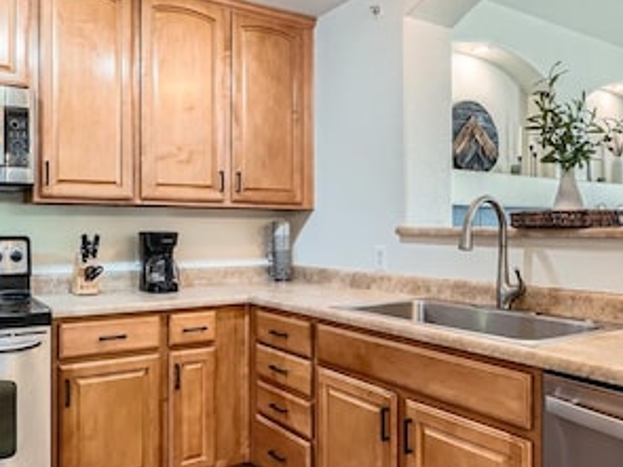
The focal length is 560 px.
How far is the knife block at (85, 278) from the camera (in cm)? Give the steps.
Edges: (80, 254), (80, 295)
True span ≈ 19.4 cm
Apparent span = 295 − 254 = 41 px
Depth = focal length × true span ÷ apparent span = 560 × 19.4 ÷ 41 = 265.0 cm
